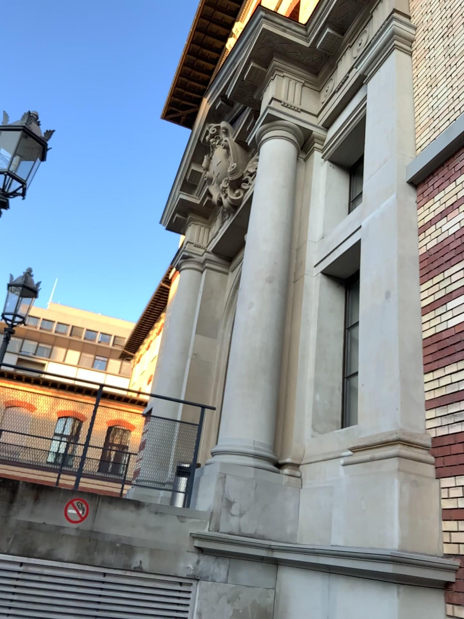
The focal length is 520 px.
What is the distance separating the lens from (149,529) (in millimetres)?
4438

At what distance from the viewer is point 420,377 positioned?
156 inches

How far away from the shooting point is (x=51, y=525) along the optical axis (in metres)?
4.18

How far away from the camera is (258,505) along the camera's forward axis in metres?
4.91

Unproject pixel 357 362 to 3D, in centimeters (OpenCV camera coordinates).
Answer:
(111, 52, 451)

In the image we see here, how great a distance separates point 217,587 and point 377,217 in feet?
11.8

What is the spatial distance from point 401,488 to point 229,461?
6.15 feet

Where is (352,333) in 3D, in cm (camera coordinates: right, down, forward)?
(113, 28, 478)

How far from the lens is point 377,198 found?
493 centimetres

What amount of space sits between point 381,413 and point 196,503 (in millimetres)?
1932

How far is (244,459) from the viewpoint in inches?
197

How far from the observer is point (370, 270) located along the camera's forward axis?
4.65 m

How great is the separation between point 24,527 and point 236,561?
6.05 feet

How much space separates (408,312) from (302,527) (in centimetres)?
211

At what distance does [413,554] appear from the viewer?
3287 millimetres

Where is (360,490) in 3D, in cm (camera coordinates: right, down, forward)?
(94, 136, 374)

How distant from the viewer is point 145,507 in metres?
4.49
